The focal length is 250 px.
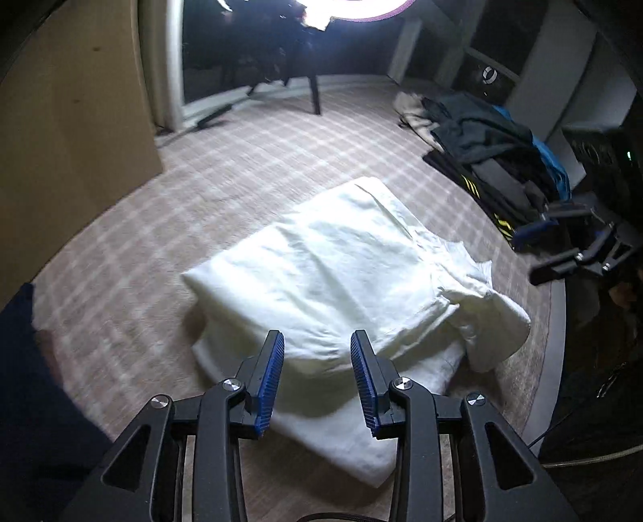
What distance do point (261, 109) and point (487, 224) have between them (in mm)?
427

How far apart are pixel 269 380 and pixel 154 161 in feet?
0.967

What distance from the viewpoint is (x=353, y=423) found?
0.134m

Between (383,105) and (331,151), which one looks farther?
(383,105)

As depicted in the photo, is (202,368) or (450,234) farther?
(450,234)

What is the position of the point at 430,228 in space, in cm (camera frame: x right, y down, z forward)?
(13.5, -5.2, 27.6)

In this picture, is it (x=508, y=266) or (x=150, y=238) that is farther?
(x=508, y=266)

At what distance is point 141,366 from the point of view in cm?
14.6

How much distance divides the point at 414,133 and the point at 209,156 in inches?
15.45

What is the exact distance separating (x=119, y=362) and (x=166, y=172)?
229 millimetres

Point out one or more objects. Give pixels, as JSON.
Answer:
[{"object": "white garment", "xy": [345, 276]}, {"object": "brown panel", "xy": [60, 120]}, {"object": "navy garment", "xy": [24, 381]}]

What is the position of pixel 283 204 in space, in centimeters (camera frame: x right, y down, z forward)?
(-3.7, -7.0, 25.2)

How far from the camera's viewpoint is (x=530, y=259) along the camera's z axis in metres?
0.305

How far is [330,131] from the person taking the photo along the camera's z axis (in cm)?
35.4

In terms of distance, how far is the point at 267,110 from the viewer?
36.7 cm

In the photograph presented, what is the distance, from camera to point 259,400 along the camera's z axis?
69 mm

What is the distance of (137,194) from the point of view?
22.6cm

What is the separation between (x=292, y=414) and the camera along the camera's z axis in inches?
5.29
